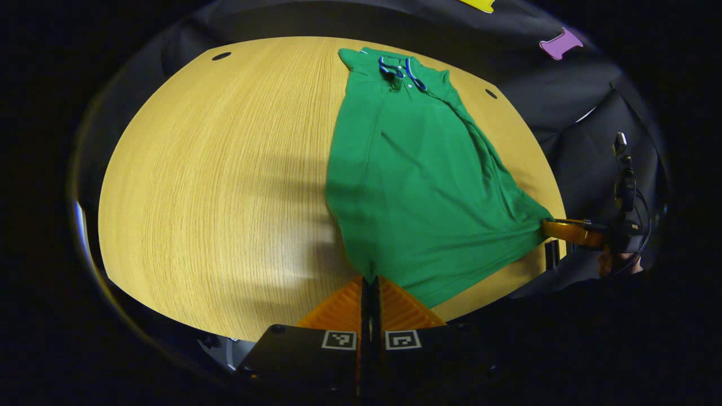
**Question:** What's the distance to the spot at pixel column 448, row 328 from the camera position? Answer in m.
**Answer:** 0.061 metres

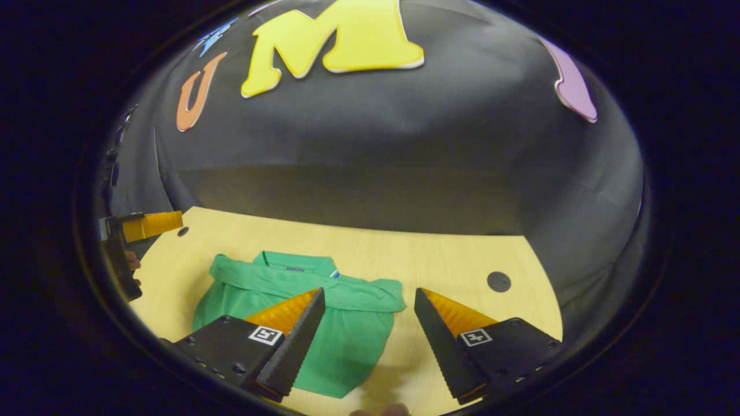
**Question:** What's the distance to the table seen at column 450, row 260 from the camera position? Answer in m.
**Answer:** 0.320 metres

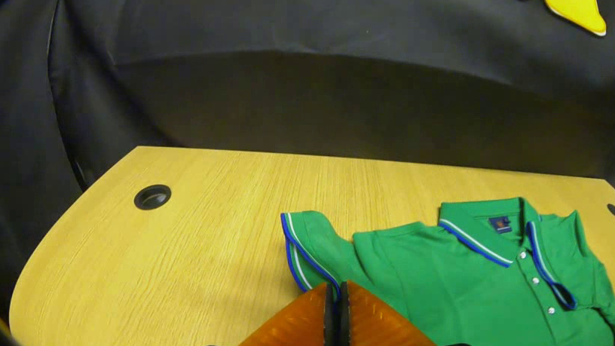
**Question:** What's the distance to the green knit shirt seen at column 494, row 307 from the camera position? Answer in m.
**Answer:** 0.133 metres

